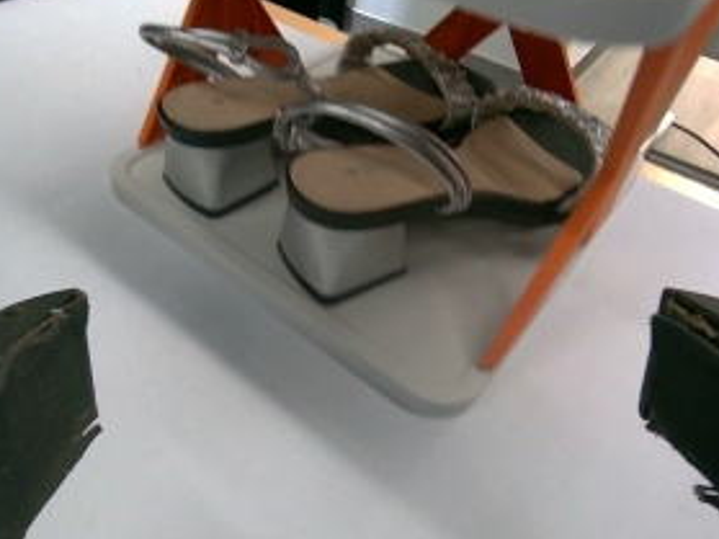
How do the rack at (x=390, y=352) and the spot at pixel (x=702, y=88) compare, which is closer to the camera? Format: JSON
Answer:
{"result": "rack at (x=390, y=352)"}
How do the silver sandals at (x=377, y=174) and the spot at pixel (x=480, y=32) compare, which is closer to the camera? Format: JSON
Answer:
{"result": "silver sandals at (x=377, y=174)"}
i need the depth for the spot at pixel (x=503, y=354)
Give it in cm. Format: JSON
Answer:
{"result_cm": 24.3}
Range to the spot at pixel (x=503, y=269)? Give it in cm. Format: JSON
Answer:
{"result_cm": 29.1}
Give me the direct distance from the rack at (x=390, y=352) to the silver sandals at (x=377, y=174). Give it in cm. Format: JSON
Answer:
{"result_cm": 7.9}
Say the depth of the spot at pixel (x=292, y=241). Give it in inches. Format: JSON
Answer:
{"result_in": 10.3}
